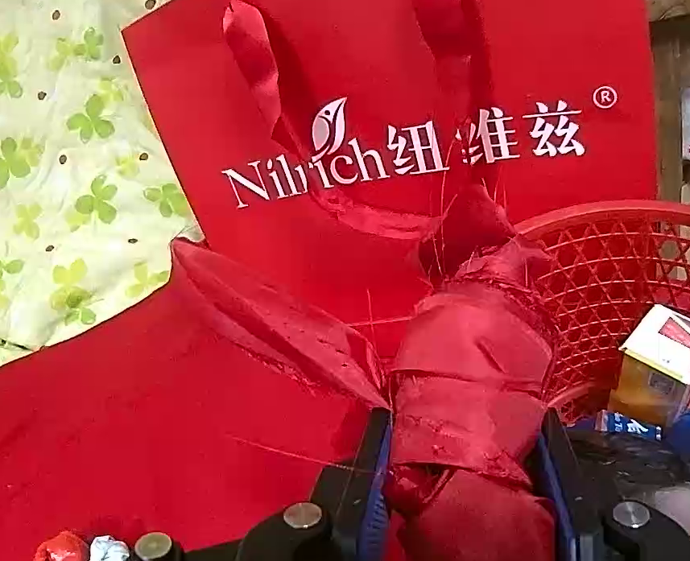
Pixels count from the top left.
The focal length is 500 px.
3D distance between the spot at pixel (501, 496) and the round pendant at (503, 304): not found
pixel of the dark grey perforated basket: not in this picture
straight-line distance the spot at pixel (358, 117) to the spot at pixel (51, 320): 77.7 centimeters
pixel of the red cloth-covered worktop: (136, 426)
closest to lens, the spot at pixel (468, 124) or the spot at pixel (145, 354): the spot at pixel (468, 124)
the red paper bag at (393, 97) distance from lens: 28.9 centimeters
